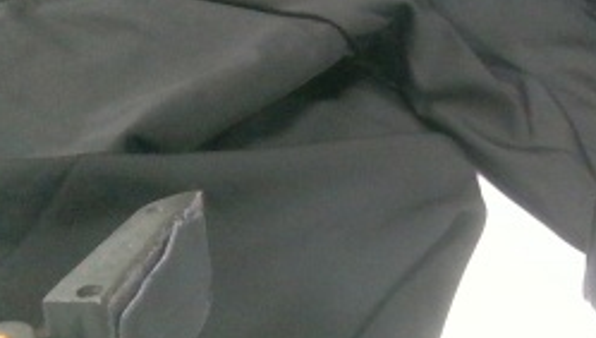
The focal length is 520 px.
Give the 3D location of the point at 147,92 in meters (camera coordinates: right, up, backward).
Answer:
(-0.058, 0.030, -0.209)

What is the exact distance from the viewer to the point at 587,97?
23.8cm

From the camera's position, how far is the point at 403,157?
195 mm

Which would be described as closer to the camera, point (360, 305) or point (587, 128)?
point (360, 305)

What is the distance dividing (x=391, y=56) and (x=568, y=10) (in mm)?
121

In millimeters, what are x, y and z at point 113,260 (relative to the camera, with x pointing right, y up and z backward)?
(-25, -12, -72)

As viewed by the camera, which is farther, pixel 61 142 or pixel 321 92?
pixel 321 92

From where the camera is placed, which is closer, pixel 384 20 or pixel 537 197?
pixel 537 197

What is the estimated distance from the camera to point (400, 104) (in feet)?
0.740

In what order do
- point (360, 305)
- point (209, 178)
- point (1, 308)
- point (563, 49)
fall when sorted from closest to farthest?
point (1, 308) < point (360, 305) < point (209, 178) < point (563, 49)

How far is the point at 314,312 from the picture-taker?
0.510ft

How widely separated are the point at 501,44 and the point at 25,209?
0.218 meters

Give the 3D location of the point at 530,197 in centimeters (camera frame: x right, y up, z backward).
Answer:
(9.1, -1.1, -19.5)

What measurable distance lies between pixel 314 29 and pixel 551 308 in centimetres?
14.9

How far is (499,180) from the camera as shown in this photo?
0.199 meters

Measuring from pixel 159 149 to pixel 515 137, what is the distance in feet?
0.472

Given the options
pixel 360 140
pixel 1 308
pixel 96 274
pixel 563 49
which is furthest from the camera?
pixel 563 49

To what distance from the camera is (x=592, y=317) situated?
166 mm

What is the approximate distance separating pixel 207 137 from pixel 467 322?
0.115m

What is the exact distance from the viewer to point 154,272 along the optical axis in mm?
73

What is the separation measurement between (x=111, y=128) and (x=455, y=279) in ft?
0.433

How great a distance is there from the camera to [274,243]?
0.171 meters

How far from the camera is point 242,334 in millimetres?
148
